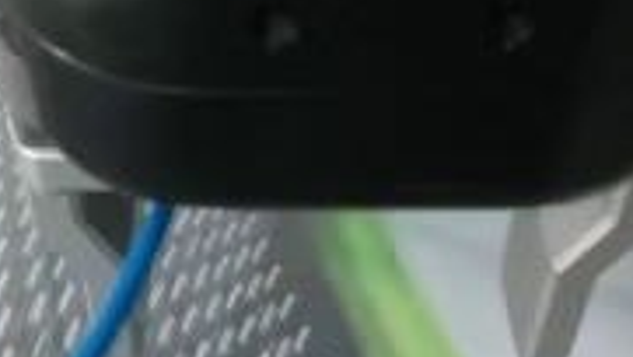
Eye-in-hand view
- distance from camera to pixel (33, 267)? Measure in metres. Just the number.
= 0.327
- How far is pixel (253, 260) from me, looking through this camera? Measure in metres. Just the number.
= 0.393
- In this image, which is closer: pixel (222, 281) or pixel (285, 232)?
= pixel (222, 281)
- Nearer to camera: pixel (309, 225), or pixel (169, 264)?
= pixel (169, 264)
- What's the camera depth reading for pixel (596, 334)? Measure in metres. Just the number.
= 0.459
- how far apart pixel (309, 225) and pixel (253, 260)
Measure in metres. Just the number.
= 0.056
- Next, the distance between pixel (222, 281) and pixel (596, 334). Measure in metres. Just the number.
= 0.181
